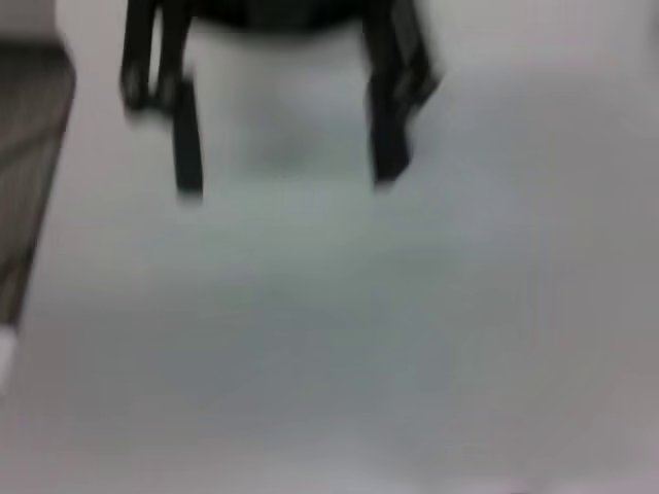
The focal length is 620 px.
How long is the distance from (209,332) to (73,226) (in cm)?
8.3

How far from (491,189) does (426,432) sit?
0.111m

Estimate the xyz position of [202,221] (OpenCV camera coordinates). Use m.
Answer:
(-0.060, -0.012, 0.281)

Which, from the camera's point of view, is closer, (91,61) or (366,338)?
(366,338)

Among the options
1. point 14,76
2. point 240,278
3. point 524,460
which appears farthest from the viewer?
point 14,76

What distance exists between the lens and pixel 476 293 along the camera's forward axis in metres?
0.261

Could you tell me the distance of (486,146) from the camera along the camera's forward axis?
0.291m

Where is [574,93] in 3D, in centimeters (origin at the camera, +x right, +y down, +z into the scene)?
(11.3, -7.4, 30.1)

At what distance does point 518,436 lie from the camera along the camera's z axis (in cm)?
23.7

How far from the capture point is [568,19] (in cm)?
31.9

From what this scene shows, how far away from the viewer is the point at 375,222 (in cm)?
27.7

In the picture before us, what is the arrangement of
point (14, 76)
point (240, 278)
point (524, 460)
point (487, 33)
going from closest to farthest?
point (524, 460) < point (240, 278) < point (487, 33) < point (14, 76)

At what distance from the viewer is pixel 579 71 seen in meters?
0.306

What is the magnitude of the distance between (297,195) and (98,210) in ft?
0.297

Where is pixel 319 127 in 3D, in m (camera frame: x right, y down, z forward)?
(-0.008, -0.059, 0.300)

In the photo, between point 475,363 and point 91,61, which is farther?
point 91,61

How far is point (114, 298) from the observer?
10.51 inches

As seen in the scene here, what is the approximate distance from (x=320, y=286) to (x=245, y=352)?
42 mm

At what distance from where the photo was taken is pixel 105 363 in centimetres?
25.5

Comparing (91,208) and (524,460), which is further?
(91,208)

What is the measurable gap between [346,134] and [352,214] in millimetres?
43

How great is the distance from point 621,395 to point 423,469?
82mm

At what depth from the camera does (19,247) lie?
111.3cm
